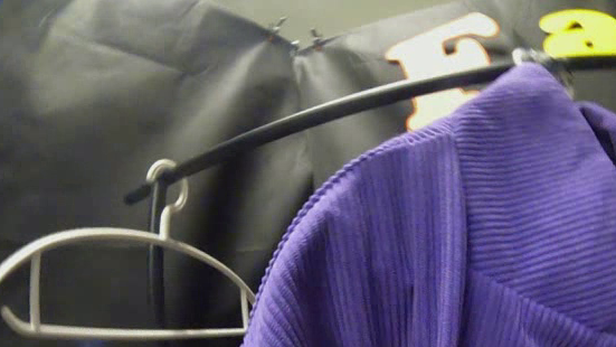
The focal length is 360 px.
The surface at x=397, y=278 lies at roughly 128 millimeters from the camera.
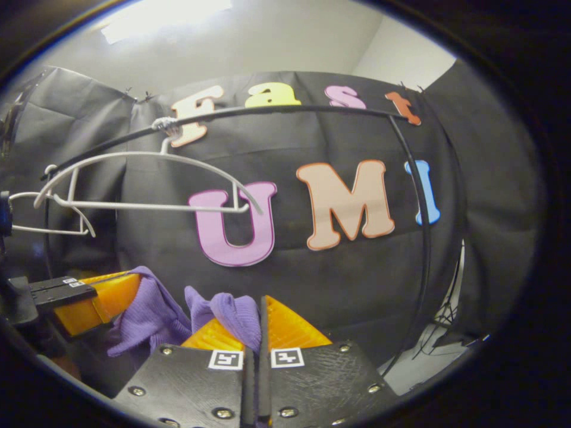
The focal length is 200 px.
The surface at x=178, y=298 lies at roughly 524 millimeters from the camera.
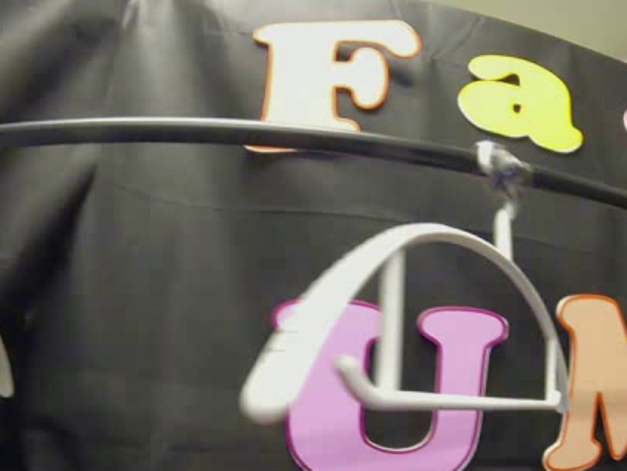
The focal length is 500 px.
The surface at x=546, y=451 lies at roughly 548 millimeters from the camera.
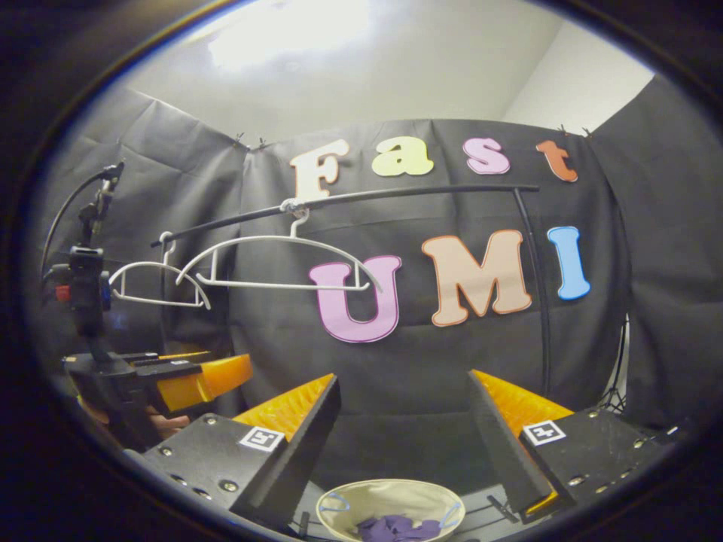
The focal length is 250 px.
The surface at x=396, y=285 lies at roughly 731 millimeters from the camera.
